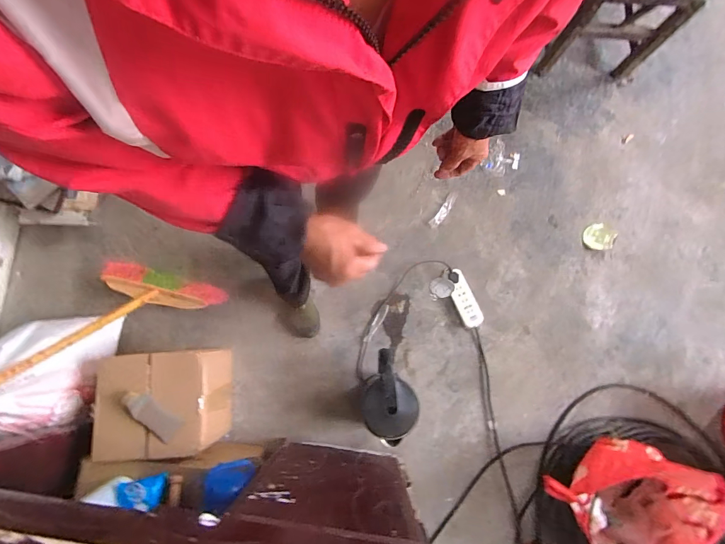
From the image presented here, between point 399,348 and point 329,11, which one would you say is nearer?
point 329,11

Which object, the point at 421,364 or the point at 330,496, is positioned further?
the point at 421,364

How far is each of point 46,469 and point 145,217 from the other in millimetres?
755

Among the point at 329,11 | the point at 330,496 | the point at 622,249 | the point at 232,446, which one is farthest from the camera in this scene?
the point at 622,249

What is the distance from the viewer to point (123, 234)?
1.22 meters

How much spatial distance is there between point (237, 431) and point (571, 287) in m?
1.14

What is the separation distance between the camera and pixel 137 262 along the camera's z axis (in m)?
1.19

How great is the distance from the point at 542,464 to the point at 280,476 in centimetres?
82.3

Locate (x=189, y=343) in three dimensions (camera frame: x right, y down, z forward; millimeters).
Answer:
(-549, 227, 1135)

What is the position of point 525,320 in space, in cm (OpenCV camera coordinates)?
(52.0, 15.5, 116.1)

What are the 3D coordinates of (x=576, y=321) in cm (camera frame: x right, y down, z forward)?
(68.8, 16.0, 116.5)

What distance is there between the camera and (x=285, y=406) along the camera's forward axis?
1133 mm

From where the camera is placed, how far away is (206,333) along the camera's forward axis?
114.8cm

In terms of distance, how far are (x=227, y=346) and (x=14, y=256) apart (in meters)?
0.82

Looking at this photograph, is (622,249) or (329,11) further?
(622,249)

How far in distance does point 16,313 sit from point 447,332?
1442 mm

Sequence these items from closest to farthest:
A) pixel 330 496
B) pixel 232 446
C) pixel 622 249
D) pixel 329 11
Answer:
pixel 329 11, pixel 330 496, pixel 232 446, pixel 622 249

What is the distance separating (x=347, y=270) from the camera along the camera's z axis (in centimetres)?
41.4

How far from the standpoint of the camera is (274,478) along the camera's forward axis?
72.2 centimetres

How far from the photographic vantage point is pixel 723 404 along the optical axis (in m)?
1.12

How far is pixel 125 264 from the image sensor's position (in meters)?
1.17

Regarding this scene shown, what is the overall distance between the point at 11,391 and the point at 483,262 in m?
1.32

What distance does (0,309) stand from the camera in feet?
3.88
